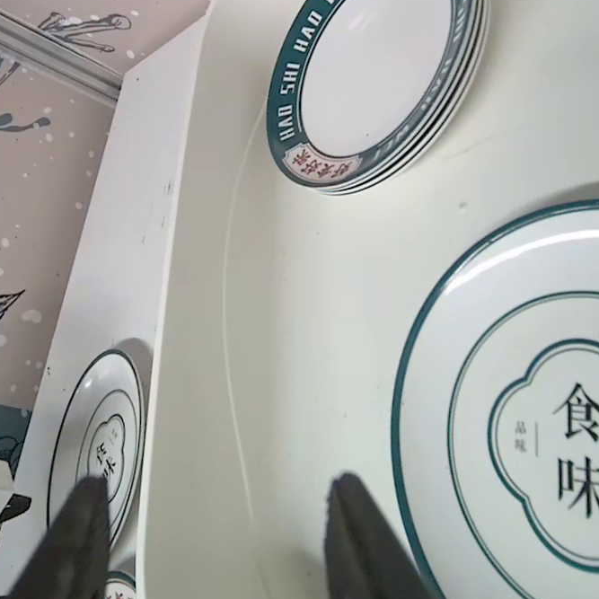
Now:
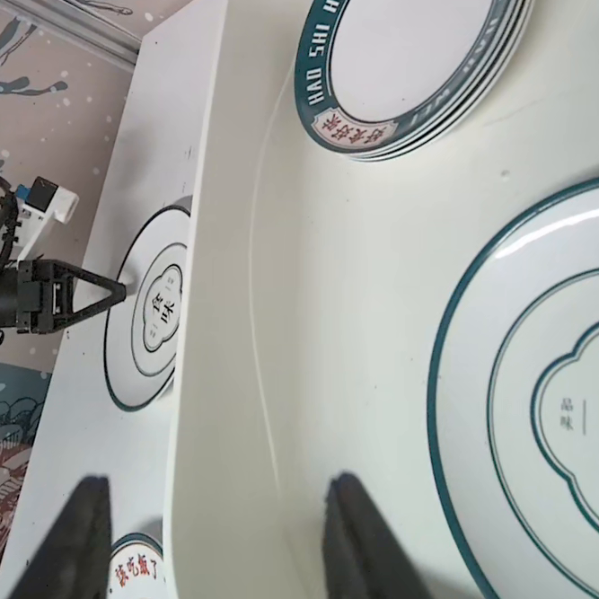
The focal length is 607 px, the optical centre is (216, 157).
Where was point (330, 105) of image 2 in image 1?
[300, 141]
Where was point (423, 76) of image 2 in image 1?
[385, 113]
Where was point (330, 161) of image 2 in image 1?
[301, 194]
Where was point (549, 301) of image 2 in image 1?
[503, 327]
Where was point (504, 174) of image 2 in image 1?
[461, 206]
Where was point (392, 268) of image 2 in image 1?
[360, 298]
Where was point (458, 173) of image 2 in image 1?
[420, 206]
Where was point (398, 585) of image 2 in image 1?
on the gripper
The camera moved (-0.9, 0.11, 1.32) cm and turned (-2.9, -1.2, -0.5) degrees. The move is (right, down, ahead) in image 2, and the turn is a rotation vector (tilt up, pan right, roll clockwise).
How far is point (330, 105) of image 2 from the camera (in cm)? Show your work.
Same point in image 1: (300, 141)
Lens distortion: small
Corrected for the turn = (300, 141) rotated by (2.9, 1.2, 0.5) degrees = (314, 111)
Disparity in x = 314 - 330 = -16 px
Pixels from centre = 314 - 216 = 98 px
Depth = (focal length * move right - pixels from centre * move ahead) / disparity = (607 * (-0.9) - 98 * 1.32) / (-16) = (-546.3 - 129.36) / (-16) = -675.66 / (-16) = 42.2 cm
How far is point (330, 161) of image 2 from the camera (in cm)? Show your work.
Same point in image 1: (301, 194)
Lens distortion: small
Corrected for the turn = (301, 194) rotated by (2.9, 1.2, 0.5) degrees = (314, 164)
Disparity in x = 314 - 330 = -16 px
Pixels from centre = 314 - 216 = 98 px
Depth = (focal length * move right - pixels from centre * move ahead) / disparity = (607 * (-0.9) - 98 * 1.32) / (-16) = (-546.3 - 129.36) / (-16) = -675.66 / (-16) = 42.2 cm
